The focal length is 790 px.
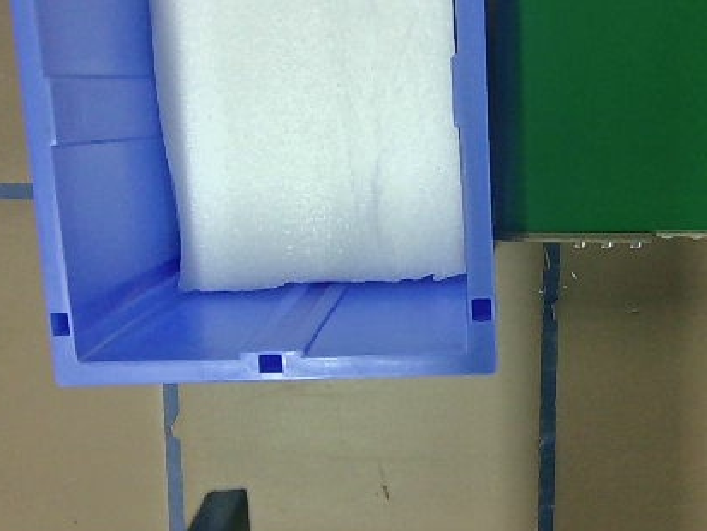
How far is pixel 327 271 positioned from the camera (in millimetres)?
455

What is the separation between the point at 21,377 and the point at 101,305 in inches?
6.84

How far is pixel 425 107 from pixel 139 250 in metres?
0.171

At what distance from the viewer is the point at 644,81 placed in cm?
37.8

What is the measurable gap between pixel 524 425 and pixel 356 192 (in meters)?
0.183

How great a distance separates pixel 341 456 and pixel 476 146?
0.261 m

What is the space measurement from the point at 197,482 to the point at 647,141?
0.352m

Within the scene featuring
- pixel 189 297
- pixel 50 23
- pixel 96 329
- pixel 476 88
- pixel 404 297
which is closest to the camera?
pixel 476 88

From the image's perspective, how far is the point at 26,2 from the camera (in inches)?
13.64

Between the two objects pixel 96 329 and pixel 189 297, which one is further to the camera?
pixel 189 297

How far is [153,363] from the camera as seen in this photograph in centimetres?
37.1

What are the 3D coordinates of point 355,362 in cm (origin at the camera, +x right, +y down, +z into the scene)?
(0.1, 4.2, 35.4)

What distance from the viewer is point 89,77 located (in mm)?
386

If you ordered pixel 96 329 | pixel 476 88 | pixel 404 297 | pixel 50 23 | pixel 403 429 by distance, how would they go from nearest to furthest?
pixel 476 88
pixel 50 23
pixel 96 329
pixel 404 297
pixel 403 429

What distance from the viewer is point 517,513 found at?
1.666ft

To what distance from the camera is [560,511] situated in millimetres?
504

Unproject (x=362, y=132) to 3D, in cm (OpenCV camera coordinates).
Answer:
(0.5, -7.3, 43.6)

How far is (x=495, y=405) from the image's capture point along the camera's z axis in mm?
495

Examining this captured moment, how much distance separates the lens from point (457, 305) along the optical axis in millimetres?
414

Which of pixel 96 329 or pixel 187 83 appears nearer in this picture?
pixel 96 329

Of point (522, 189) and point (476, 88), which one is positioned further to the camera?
point (522, 189)

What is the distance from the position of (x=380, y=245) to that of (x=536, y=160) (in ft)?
0.340

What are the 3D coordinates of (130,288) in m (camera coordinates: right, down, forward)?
(-0.114, 0.012, 0.423)
